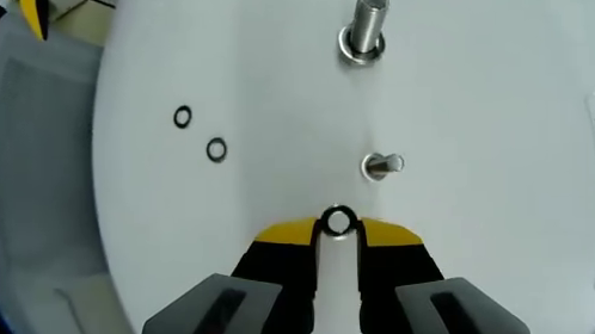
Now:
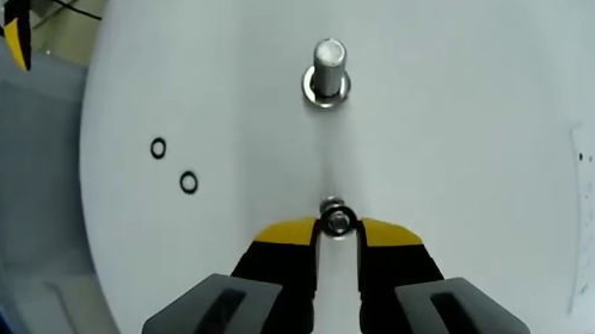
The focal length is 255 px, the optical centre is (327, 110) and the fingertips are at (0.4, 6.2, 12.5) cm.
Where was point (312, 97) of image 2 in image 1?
[348, 52]
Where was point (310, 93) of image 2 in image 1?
[346, 49]
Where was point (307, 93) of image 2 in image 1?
[343, 49]
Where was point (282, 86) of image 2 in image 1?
[312, 48]
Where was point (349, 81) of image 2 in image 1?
[383, 42]
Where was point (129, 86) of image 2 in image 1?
[150, 58]
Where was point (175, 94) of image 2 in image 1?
[200, 61]
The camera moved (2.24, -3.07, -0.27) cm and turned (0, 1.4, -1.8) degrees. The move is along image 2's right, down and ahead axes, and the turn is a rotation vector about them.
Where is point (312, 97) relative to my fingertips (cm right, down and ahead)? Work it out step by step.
Same point in image 1: (348, 52)
Lens distortion: small
Without the rotation = (348, 52) rotated by (0, -1.4, 1.8) degrees = (344, 53)
Shift in y = 53 − 97 = -44 px
Pixels from centre = 53 − 110 = -57 px
Depth = (focal length × move down − pixels from centre × move ahead) ÷ shift = (255 × (-3.07) − (-57) × (-0.27)) ÷ (-44) = (-782.85 − 15.39) ÷ (-44) = -798.24 ÷ (-44) = 18.1 cm
Right of the camera = (x − centre x) × depth ÷ focal length = (312 − 327) × 18.1 ÷ 255 = -1.1 cm
Down from the camera = (y − centre y) × depth ÷ focal length = (97 − 110) × 18.1 ÷ 255 = -0.9 cm
From the fingertips = (right, down, depth) − fingertips = (-1.1, -0.9, 18.1) − (0.4, 6.2, 12.5) = (-1.5, -7.1, 5.6) cm
Would closing now pinch that exact spot? no
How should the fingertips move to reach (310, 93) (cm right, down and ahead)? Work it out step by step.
Same point in image 1: (346, 49)
Lens distortion: small
Without the rotation = (346, 49) rotated by (0, -1.4, 1.8) degrees = (342, 50)
Shift in y = 50 − 93 = -43 px
Pixels from centre = 50 − 110 = -60 px
Depth = (focal length × move down − pixels from centre × move ahead) ÷ shift = (255 × (-3.07) − (-60) × (-0.27)) ÷ (-43) = (-782.85 − 16.2) ÷ (-43) = -799.05 ÷ (-43) = 18.6 cm
Right of the camera = (x − centre x) × depth ÷ focal length = (310 − 327) × 18.6 ÷ 255 = -1.2 cm
Down from the camera = (y − centre y) × depth ÷ focal length = (93 − 110) × 18.6 ÷ 255 = -1.2 cm
From the fingertips = (right, down, depth) − fingertips = (-1.2, -1.2, 18.6) − (0.4, 6.2, 12.5) = (-1.6, -7.4, 6.1) cm
Would closing now pinch that exact spot? no
